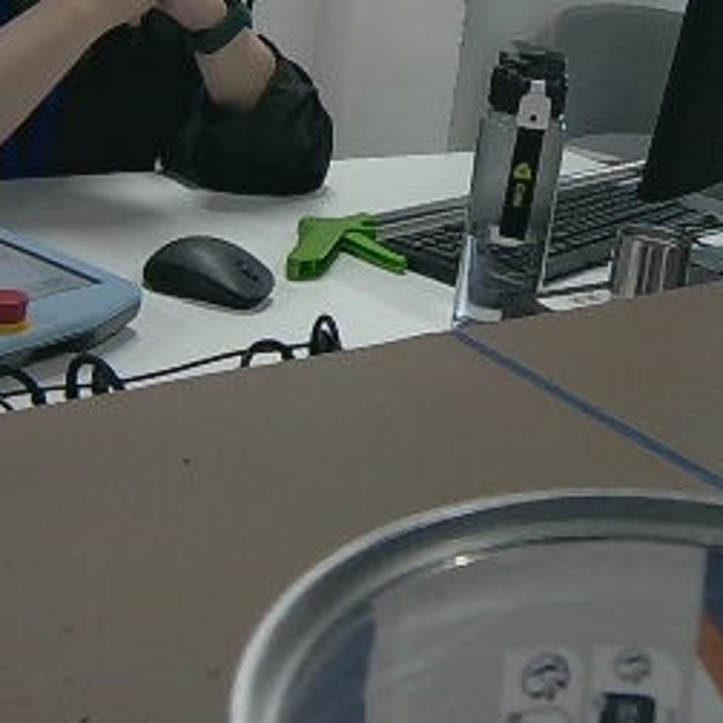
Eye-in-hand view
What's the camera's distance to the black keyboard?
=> roughly 1449 millimetres
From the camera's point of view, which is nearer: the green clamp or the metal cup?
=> the metal cup
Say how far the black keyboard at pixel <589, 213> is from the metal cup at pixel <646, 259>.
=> roughly 465 millimetres
